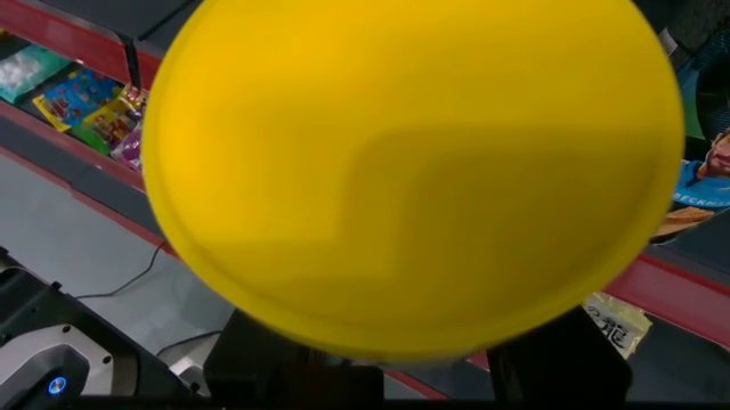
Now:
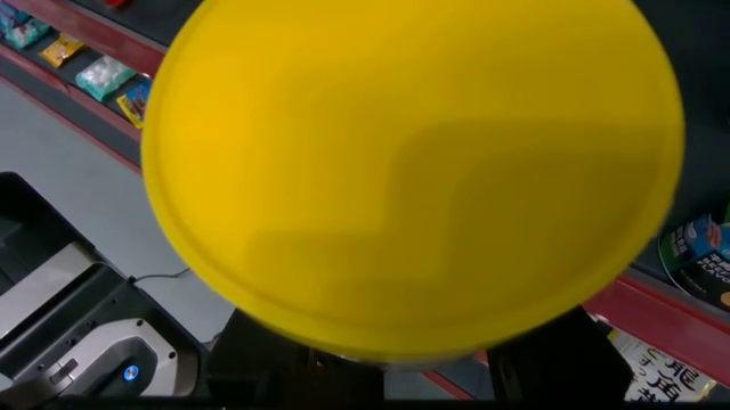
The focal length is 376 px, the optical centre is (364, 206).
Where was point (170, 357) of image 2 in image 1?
[105, 362]
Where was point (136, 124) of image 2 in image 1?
[57, 127]
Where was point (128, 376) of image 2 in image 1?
[53, 389]
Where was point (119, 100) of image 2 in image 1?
[35, 101]
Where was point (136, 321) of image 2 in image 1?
[62, 328]
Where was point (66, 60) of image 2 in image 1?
out of view
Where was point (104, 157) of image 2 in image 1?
[20, 170]
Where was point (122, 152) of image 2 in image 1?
[42, 163]
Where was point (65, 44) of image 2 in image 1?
out of view
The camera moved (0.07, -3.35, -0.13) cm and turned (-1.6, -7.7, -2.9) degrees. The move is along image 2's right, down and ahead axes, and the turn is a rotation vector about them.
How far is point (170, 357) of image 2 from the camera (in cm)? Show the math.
Same point in image 1: (105, 362)
Lens distortion: small
With the camera's turn undone = (105, 362) rotated by (1.6, 7.7, 2.9) degrees = (169, 327)
Shift in y = 327 - 357 = -30 px
Pixels from centre = 327 - 206 = 121 px
Depth = (focal length × move down - pixels from centre × move ahead) / shift = (376 × (-3.35) - 121 × (-0.13)) / (-30) = (-1259.6 - (-15.73)) / (-30) = -1243.87 / (-30) = 41.5 cm
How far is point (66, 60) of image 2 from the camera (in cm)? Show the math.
Same point in image 1: out of view, so can't triangulate
Depth ≈ 103.8 cm
